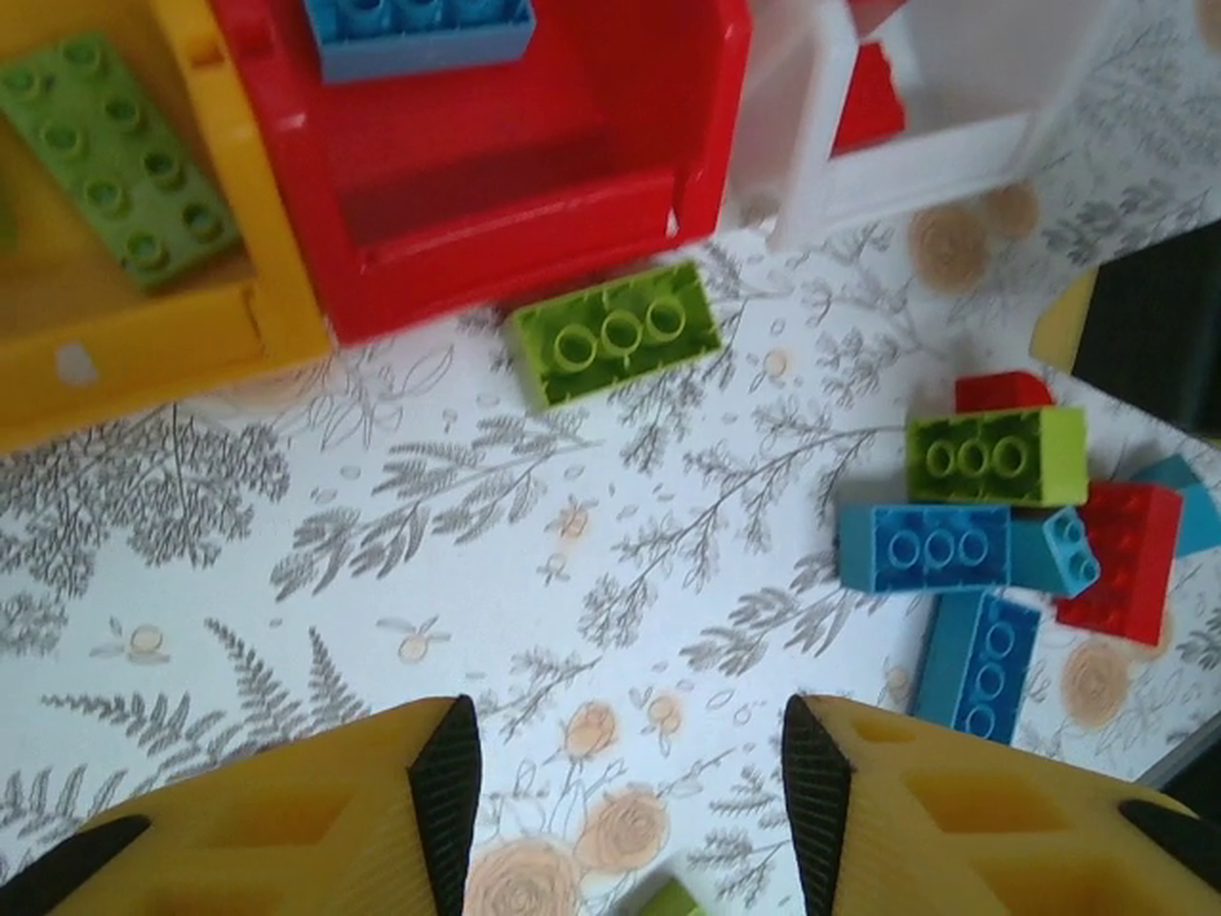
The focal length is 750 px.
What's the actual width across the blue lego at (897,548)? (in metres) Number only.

0.03

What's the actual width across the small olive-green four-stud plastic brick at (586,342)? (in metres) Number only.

0.03

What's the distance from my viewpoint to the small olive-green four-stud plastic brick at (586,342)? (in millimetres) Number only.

231

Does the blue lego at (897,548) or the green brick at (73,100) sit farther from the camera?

blue lego

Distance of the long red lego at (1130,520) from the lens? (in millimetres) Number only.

299

